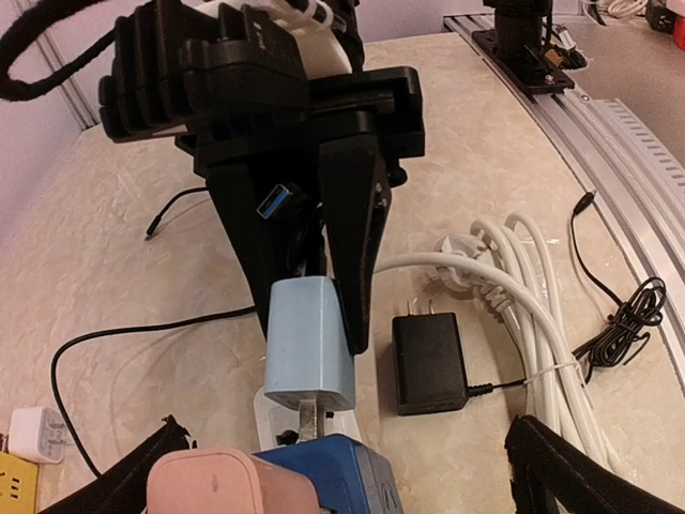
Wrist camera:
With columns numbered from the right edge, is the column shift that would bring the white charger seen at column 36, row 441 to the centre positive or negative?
Negative.
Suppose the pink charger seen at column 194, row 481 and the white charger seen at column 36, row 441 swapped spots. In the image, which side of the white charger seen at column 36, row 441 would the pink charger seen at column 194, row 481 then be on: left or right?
Left.
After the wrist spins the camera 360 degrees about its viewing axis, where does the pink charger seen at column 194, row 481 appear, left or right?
Left.
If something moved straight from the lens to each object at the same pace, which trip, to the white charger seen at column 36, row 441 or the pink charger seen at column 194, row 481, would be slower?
The white charger.
